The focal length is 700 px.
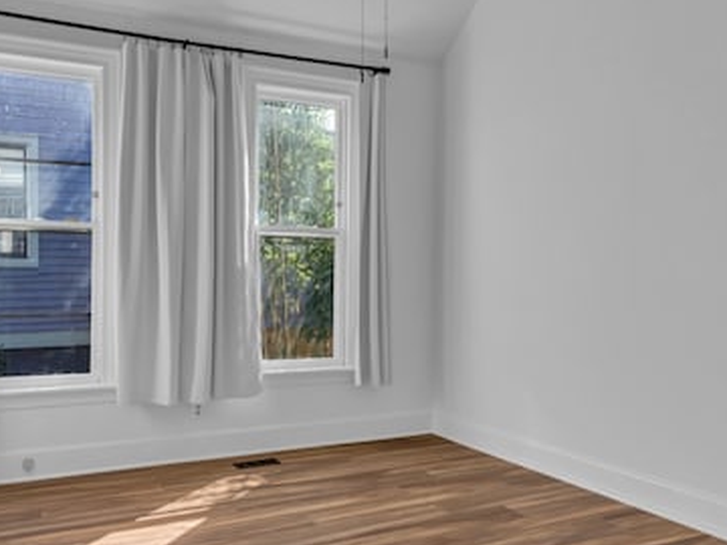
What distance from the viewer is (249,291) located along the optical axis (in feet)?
14.2

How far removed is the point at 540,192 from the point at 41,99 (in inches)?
118

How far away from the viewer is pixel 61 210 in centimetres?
405

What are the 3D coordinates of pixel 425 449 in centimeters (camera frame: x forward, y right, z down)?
(462, 40, 118)

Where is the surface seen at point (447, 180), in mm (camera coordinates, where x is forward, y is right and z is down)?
(5044, 585, -645)

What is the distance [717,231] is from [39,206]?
3.56 metres

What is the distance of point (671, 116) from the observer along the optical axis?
3.45 meters

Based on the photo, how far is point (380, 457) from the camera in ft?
14.5

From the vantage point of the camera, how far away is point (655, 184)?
3517 millimetres

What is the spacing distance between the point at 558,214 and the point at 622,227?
1.53ft

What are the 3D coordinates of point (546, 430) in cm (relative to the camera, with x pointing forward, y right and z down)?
(414, 106, 94)

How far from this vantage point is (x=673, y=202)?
135 inches

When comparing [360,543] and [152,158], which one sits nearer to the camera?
[360,543]

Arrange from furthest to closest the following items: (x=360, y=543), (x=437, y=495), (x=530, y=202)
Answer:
1. (x=530, y=202)
2. (x=437, y=495)
3. (x=360, y=543)

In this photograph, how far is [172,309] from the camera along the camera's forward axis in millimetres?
4039

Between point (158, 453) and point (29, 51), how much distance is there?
2.45 meters

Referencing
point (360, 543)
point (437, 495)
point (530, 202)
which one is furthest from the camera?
point (530, 202)

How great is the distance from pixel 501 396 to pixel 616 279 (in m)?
1.16

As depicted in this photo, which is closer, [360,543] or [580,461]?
[360,543]

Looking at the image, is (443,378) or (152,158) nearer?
(152,158)

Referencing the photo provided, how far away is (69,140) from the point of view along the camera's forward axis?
4085mm

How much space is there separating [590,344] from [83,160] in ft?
10.2

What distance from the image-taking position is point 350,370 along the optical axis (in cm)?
477
